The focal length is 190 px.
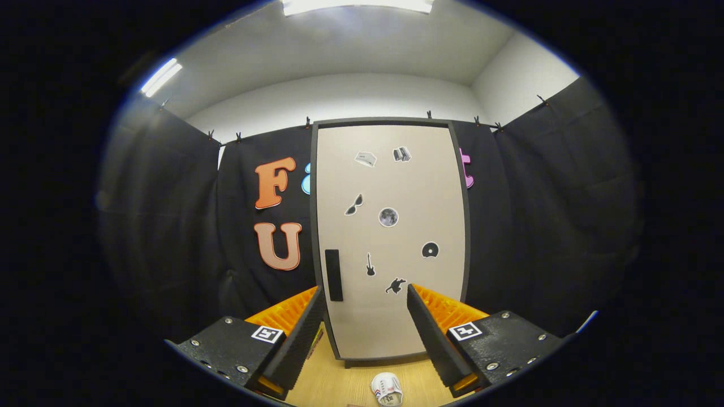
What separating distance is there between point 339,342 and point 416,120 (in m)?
0.734

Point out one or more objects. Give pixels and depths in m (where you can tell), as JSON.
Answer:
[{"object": "wooden floor", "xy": [328, 385]}, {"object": "dark vertical handle", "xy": [334, 276], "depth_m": 0.392}, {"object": "white shoe", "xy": [387, 389]}, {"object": "shoe cabinet", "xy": [389, 237], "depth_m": 0.404}]

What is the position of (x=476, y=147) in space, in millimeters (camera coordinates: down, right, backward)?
(-479, 716, -997)

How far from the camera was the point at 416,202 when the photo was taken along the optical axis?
0.411m

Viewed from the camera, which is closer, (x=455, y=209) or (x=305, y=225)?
(x=455, y=209)

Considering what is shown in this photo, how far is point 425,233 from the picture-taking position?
0.404 m

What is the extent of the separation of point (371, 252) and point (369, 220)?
84mm

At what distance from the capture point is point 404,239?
1.323 ft

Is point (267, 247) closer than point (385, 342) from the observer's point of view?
No

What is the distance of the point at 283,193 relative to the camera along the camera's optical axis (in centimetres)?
92.1

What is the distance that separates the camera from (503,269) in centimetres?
84.8

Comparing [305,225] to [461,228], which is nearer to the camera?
[461,228]

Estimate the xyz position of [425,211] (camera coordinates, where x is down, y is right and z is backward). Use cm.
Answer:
(0.0, 13.2, -40.9)

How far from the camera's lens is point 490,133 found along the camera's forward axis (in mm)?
991

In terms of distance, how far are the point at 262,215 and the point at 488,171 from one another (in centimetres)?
136.8

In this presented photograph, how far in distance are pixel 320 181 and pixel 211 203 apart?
963 millimetres

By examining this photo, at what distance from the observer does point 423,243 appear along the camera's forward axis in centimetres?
40.2

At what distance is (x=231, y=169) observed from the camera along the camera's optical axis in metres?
0.950
